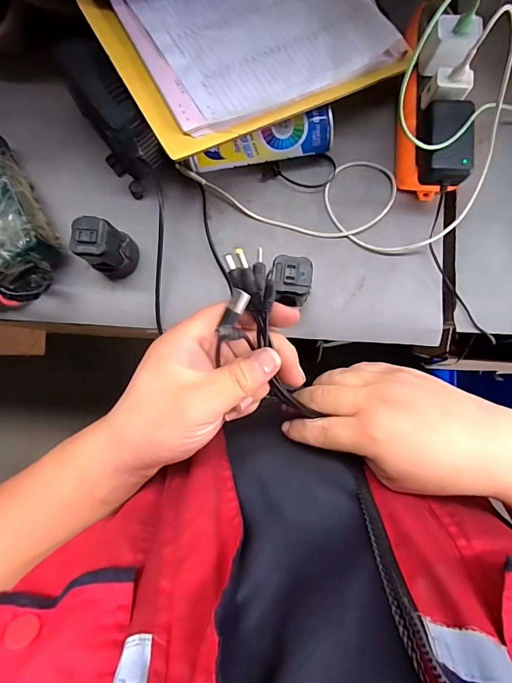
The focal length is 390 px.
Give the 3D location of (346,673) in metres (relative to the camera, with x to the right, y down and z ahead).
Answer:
(0.042, 0.152, 0.185)

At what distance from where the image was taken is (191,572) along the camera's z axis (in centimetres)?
21.4

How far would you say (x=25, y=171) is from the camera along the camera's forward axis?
447 millimetres

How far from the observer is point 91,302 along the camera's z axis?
46.9 centimetres

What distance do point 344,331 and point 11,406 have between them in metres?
1.834

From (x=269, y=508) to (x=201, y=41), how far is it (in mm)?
433

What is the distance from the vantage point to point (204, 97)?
36.2 cm

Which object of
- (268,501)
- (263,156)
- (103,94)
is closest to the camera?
(268,501)

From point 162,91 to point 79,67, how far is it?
0.089 meters

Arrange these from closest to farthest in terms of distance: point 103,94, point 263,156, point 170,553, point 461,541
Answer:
point 170,553 → point 461,541 → point 103,94 → point 263,156

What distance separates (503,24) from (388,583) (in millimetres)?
491

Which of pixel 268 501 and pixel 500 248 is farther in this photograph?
pixel 500 248

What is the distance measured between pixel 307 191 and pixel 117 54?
237mm

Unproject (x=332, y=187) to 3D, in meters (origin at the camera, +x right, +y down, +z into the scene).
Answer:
(0.090, -0.182, 0.449)

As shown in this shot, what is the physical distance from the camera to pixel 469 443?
0.836 ft

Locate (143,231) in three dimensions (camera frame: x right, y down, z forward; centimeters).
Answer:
(-13.4, -13.2, 45.8)

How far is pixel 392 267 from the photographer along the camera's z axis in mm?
441

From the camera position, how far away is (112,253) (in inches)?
15.71

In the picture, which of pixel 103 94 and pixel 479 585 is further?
pixel 103 94

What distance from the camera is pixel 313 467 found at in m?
0.322

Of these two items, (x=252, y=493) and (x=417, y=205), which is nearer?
(x=252, y=493)

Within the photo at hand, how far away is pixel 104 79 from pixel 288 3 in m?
0.215

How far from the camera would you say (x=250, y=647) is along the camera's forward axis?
19.2 centimetres
